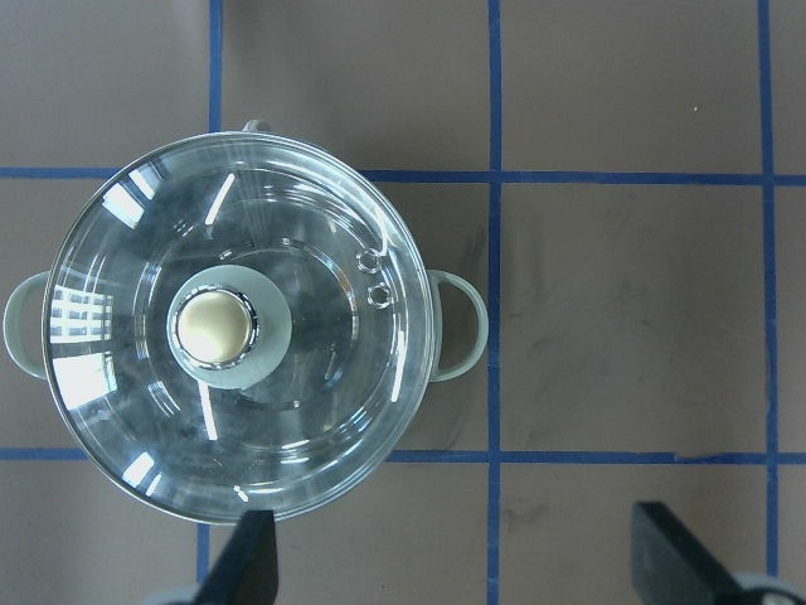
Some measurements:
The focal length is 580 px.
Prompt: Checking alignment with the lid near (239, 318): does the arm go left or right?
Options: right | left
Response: left

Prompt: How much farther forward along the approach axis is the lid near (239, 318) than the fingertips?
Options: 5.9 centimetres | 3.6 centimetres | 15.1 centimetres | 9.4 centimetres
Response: 15.1 centimetres

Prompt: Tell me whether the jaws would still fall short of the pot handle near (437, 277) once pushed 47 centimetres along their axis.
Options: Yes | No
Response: No

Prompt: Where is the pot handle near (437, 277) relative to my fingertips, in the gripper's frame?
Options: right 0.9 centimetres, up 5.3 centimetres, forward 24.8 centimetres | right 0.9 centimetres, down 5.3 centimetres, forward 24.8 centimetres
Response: right 0.9 centimetres, up 5.3 centimetres, forward 24.8 centimetres

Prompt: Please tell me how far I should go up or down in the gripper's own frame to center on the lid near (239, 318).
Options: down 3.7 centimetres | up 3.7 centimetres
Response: up 3.7 centimetres

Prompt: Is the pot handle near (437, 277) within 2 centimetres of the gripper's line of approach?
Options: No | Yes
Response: No

